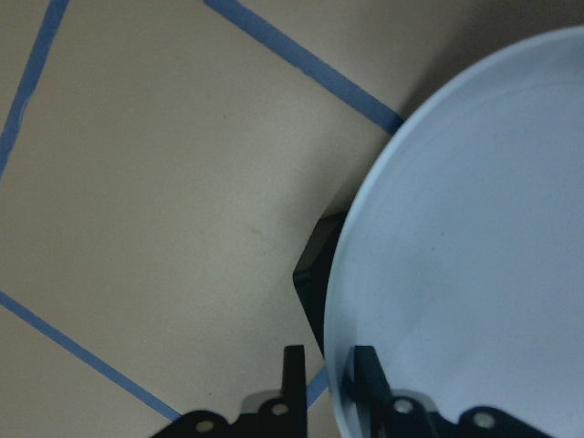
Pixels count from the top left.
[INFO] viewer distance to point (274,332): 24.9 centimeters.
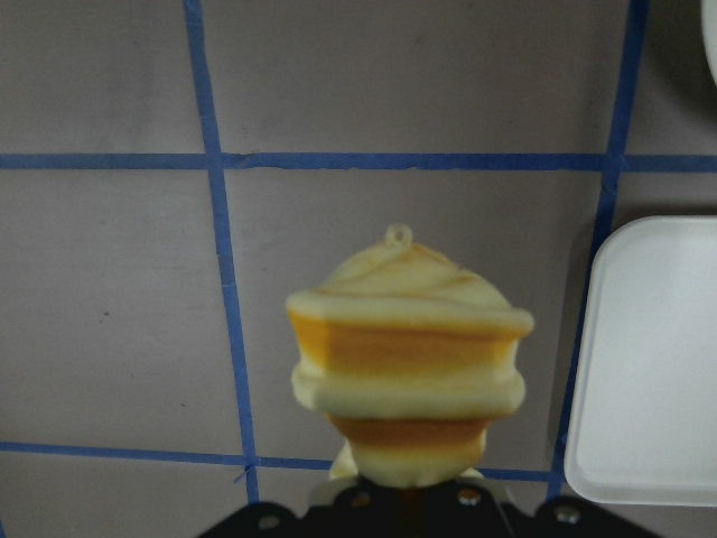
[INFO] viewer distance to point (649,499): 38.5 centimeters.
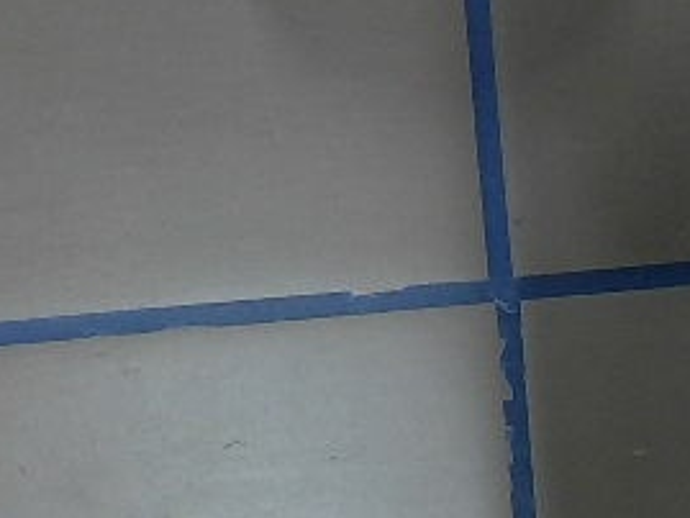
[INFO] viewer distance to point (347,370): 49.5 centimeters.
